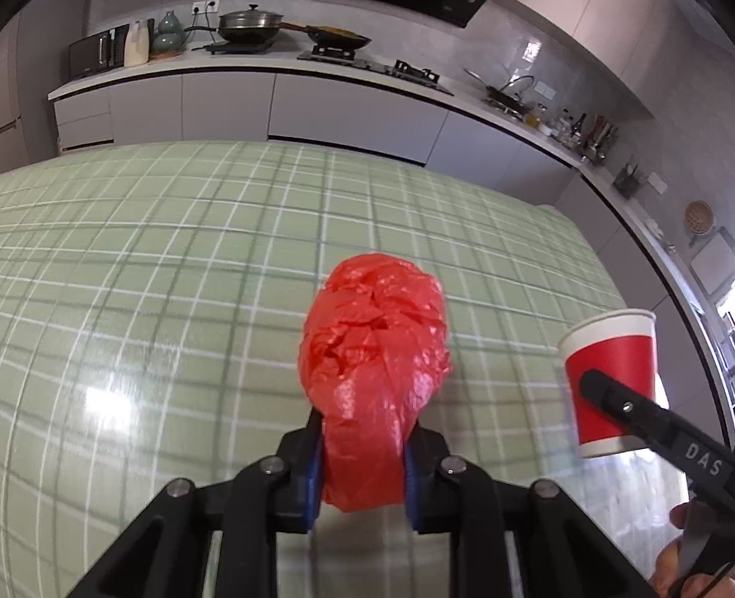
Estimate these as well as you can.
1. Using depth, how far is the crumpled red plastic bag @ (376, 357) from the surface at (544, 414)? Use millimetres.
approximately 160 mm
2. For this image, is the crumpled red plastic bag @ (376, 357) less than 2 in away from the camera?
no
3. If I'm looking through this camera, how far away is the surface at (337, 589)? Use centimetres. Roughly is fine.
approximately 9 cm
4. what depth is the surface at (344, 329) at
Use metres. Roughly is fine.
approximately 0.11 m
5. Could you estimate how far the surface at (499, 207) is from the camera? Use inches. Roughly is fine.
approximately 14 in
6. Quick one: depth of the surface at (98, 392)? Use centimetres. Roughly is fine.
approximately 11 cm
